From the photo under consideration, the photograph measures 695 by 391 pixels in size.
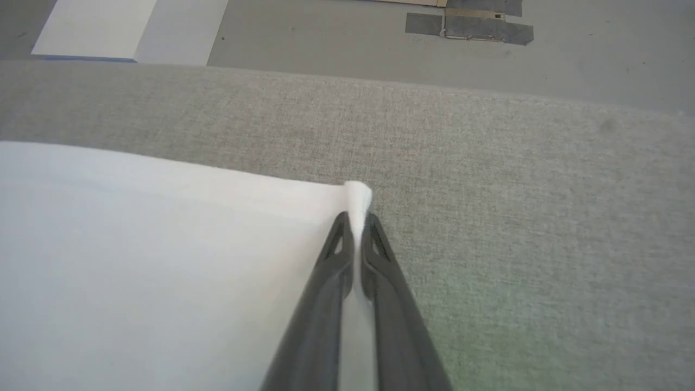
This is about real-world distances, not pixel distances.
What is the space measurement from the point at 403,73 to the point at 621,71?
0.42 meters

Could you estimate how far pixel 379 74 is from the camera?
0.53 metres

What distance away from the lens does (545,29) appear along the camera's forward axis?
0.52 meters

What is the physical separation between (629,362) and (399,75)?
527 millimetres

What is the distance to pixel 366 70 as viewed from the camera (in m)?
0.53

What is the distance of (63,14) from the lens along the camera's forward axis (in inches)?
17.22

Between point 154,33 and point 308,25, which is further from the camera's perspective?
point 308,25

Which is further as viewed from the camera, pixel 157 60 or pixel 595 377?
pixel 157 60

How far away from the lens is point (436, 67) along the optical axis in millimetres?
522

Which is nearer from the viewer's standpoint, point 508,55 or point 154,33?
point 154,33

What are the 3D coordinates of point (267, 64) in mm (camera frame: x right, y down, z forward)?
(-167, -273, 557)

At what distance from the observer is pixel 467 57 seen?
52.1cm

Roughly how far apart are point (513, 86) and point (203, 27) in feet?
2.06

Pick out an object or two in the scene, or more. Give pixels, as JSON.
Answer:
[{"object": "garment", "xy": [163, 245]}]

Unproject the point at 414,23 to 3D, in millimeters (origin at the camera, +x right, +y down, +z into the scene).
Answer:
(138, -356, 547)

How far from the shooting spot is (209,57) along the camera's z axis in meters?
0.58

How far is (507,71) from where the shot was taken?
50.9 centimetres

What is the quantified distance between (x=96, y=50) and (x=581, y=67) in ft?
2.82
